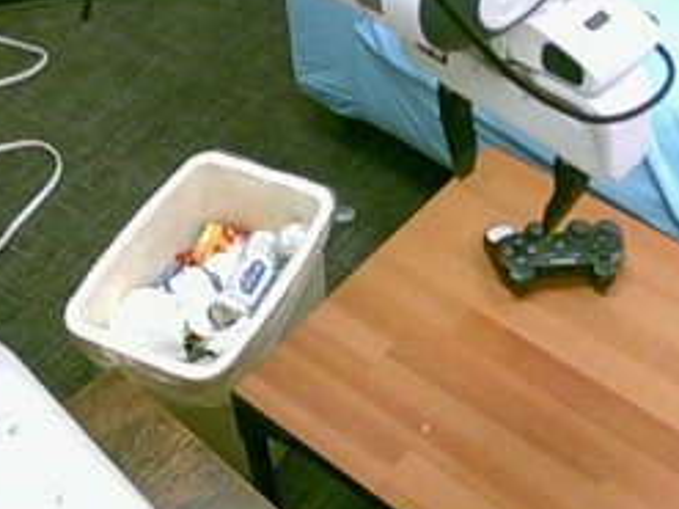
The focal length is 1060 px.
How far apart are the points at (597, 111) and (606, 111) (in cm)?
0.6
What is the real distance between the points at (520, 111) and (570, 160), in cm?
4.8
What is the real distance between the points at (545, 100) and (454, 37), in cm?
15.7
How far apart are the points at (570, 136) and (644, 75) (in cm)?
6.4
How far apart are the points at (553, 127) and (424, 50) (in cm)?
12.1
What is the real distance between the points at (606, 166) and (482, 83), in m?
0.11
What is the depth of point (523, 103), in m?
0.72
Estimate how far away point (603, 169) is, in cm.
69.7
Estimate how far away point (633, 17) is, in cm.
66.1
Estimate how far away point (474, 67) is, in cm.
74.1
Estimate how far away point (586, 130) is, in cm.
69.0
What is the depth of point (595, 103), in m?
0.66
